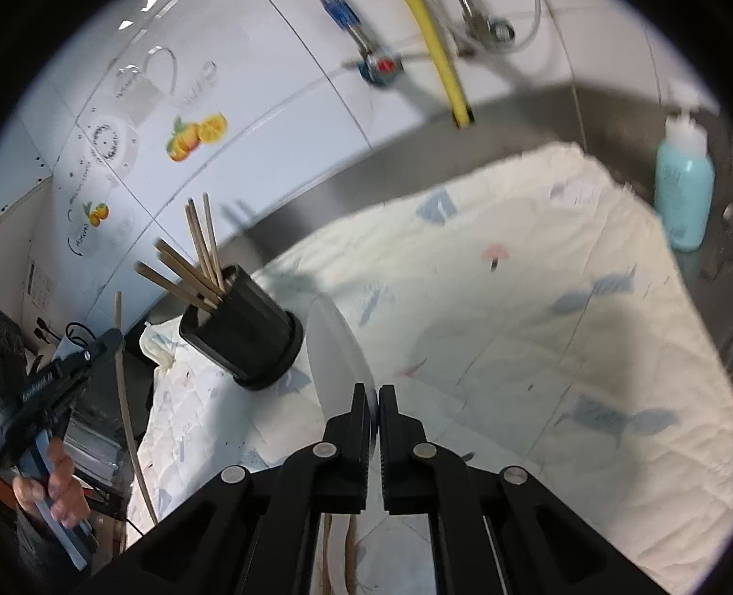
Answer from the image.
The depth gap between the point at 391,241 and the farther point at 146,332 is 10.7 cm.
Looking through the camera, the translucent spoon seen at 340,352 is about 15.2 cm away.
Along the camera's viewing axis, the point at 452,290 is 27.0 cm out.
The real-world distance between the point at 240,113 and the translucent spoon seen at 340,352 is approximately 33.0 cm.
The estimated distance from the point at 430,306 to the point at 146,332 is 53.7 cm.
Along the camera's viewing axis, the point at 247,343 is 28.4 cm out.
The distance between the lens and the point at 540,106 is 27.2 cm.
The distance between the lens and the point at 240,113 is 29.0 cm.
